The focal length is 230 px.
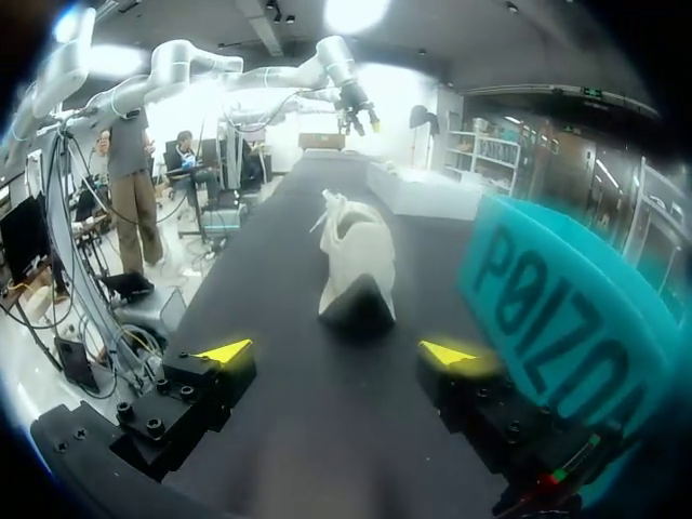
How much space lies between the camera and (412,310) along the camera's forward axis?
28.6 centimetres

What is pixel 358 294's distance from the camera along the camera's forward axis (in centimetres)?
22.1

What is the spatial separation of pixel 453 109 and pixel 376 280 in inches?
223.43

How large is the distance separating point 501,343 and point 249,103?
227.6cm

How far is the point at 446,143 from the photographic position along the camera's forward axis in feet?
14.10

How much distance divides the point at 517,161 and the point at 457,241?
10.662 ft

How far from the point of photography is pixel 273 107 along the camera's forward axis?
158.7cm

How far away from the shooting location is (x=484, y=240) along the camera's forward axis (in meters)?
0.26

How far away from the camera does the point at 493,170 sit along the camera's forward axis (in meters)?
3.07

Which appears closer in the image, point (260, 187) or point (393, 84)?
point (260, 187)

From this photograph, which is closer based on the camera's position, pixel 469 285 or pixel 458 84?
pixel 469 285

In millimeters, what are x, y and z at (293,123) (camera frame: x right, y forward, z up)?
(-942, 4087, 2901)

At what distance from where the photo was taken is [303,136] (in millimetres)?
3858

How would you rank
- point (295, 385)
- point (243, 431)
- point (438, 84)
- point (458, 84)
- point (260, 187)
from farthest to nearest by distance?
point (438, 84)
point (458, 84)
point (260, 187)
point (295, 385)
point (243, 431)

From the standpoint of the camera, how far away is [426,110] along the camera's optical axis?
3868 mm

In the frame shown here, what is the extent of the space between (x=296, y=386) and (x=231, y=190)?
7.053 feet

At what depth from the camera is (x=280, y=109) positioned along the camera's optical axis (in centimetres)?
162.4

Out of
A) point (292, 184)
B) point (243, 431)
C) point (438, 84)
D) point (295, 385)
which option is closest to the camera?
point (243, 431)

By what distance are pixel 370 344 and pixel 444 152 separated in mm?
5494

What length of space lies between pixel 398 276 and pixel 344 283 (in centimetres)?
15.2

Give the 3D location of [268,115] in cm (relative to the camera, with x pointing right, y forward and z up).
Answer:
(-60.7, 161.9, 127.9)

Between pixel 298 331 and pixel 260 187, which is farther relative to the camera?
pixel 260 187

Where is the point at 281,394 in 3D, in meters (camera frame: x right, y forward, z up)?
(-0.052, 0.180, -0.121)
